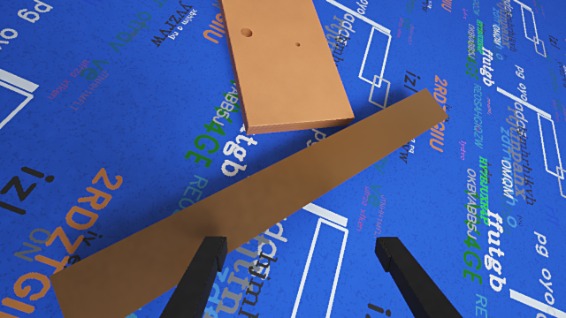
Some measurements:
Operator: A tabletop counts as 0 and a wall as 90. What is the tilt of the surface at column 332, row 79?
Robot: 0°
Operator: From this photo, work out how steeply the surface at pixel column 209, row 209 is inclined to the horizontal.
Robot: 0°
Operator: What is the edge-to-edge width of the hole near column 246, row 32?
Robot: 10 mm
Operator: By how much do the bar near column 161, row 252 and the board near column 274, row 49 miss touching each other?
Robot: 6 mm
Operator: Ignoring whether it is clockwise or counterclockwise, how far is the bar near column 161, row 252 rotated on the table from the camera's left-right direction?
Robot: 32°
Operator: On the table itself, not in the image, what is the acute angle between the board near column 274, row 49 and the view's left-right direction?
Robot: 76°
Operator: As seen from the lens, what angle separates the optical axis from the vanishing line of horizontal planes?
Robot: 63°
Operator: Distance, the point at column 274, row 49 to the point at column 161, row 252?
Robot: 172 mm
